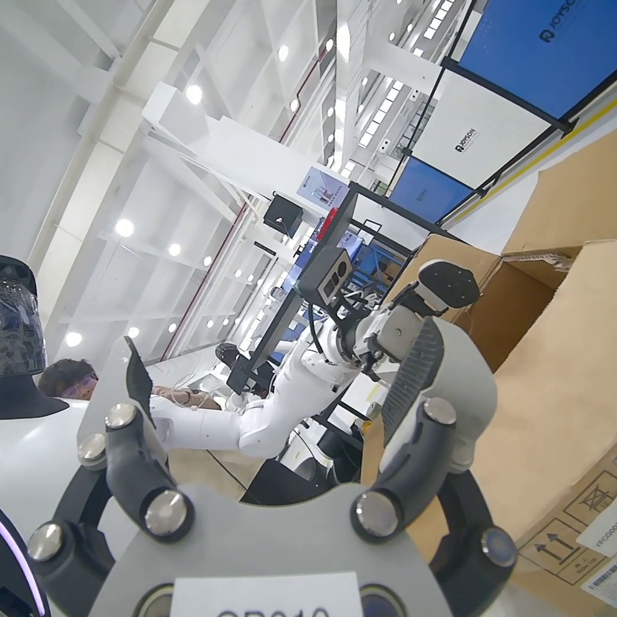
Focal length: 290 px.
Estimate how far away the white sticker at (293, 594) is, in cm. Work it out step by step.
Actual span ≈ 3.5 cm
Endpoints: (173, 594), (359, 594)
Apparent span = 359 - 173 = 186 px
Distance = focal length × actual span / apparent span = 290 × 3.5 / 186 = 5.5 cm
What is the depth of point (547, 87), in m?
1.843
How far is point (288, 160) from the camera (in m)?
3.781
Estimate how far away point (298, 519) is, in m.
0.060
